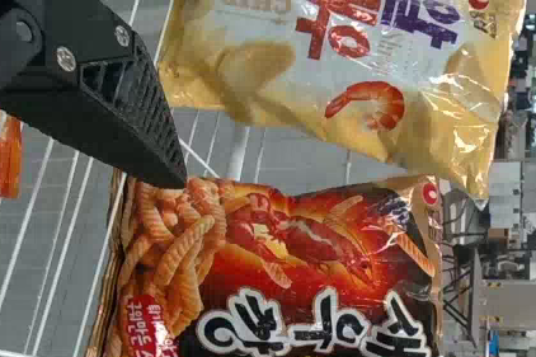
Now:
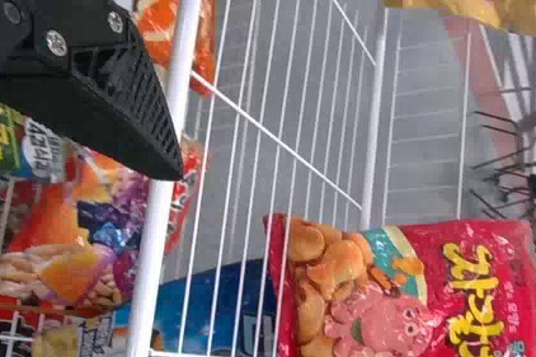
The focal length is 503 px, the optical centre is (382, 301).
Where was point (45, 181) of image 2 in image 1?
out of view
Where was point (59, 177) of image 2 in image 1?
out of view
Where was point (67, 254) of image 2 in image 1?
out of view
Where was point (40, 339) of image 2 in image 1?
out of view
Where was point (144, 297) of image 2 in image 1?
out of view
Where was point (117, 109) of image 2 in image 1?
on the gripper
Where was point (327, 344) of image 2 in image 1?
out of view
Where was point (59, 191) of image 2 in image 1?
out of view
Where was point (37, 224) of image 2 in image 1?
out of view
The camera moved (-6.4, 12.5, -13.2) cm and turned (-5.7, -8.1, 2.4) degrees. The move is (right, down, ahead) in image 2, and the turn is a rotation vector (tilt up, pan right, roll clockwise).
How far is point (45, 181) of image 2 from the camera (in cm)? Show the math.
Match in image 1: out of view, so can't triangulate
Depth by eye ≈ 44.5 cm
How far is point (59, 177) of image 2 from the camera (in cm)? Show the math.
Match in image 1: out of view, so can't triangulate
Depth by eye ≈ 43.9 cm
